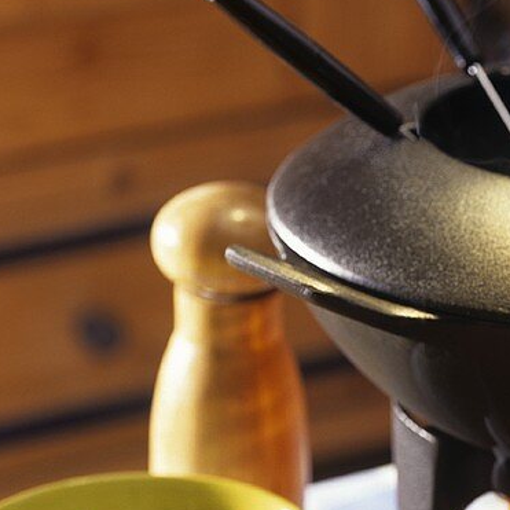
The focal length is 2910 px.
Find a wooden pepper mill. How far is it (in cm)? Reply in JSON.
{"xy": [224, 351], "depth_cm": 107.7}
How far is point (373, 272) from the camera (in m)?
0.92
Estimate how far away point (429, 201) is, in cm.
93.5
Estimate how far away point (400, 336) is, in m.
0.92
